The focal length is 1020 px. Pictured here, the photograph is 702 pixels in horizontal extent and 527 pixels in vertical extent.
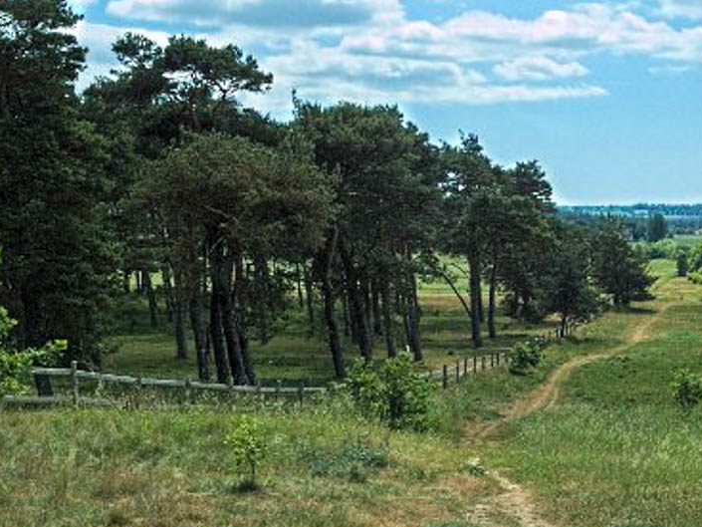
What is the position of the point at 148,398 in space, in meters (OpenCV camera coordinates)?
(-4.59, 3.21, 25.70)

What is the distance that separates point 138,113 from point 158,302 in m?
40.5

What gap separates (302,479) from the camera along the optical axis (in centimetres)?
1657

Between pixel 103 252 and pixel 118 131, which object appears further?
pixel 118 131

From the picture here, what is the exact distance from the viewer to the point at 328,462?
1830cm

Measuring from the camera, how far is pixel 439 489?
17.0 m

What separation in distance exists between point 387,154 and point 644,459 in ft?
97.4

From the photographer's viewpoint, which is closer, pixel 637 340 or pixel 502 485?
pixel 502 485

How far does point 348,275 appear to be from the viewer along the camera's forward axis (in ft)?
167

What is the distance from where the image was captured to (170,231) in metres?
39.7

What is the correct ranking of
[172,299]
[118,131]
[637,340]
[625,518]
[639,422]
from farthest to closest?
[637,340], [172,299], [118,131], [639,422], [625,518]

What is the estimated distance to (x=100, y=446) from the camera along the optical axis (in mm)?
17948

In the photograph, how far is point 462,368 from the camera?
4873 cm

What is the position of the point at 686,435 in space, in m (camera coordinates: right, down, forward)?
(8.55, 4.44, 25.06)

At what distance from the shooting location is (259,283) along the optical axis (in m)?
42.0

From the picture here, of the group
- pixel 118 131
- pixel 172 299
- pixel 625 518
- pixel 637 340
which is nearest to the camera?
pixel 625 518

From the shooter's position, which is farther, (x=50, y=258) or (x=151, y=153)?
(x=151, y=153)

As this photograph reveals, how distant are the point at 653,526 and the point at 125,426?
10.7 meters

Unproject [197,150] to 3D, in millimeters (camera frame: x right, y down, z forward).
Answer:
(-4889, -3752, 36073)

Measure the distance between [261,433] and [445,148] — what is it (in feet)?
169

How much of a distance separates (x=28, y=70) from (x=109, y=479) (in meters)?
22.3

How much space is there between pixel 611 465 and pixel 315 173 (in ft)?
71.5

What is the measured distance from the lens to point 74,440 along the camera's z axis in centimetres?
1806
